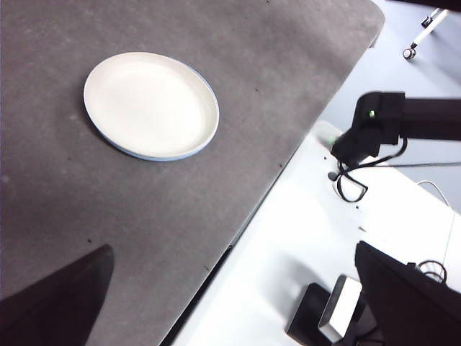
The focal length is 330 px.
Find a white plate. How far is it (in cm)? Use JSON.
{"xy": [149, 104], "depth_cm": 53.3}
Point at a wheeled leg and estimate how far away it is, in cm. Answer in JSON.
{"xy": [408, 53], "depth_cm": 214.3}
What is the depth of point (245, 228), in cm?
50.4
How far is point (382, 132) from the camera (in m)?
0.502
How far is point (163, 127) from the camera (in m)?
0.523
